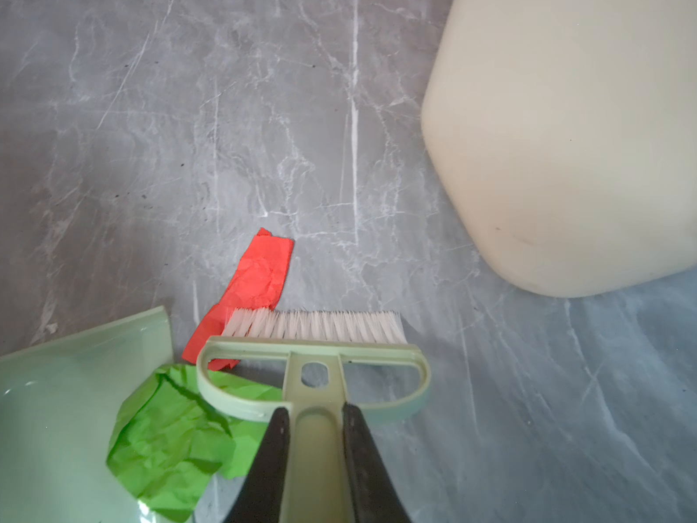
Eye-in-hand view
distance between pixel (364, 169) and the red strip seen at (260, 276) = 0.113 m.
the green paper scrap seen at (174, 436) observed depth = 0.146 m.
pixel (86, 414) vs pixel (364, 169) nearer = Pixel (86, 414).
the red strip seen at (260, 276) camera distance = 0.196 m.
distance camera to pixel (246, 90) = 0.255 m.
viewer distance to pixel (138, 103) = 0.240 m.
